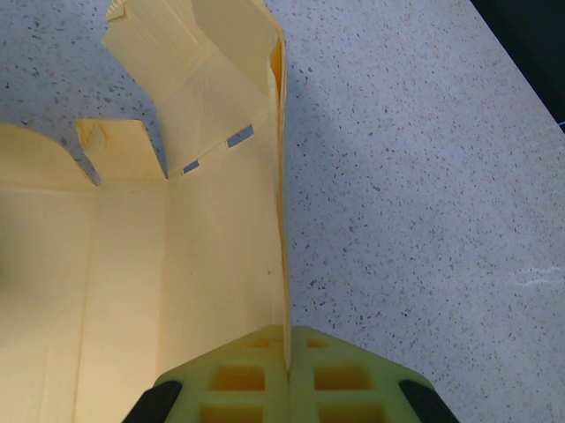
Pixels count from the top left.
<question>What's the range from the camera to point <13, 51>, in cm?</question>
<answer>18.7 centimetres</answer>
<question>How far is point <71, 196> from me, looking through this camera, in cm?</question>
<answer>18.3 centimetres</answer>
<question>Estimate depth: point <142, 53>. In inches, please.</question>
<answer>6.9 inches</answer>
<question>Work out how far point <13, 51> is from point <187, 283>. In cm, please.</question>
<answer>15.9 centimetres</answer>
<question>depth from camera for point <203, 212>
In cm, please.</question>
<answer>17.1 centimetres</answer>
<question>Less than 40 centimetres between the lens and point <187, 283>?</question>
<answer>yes</answer>
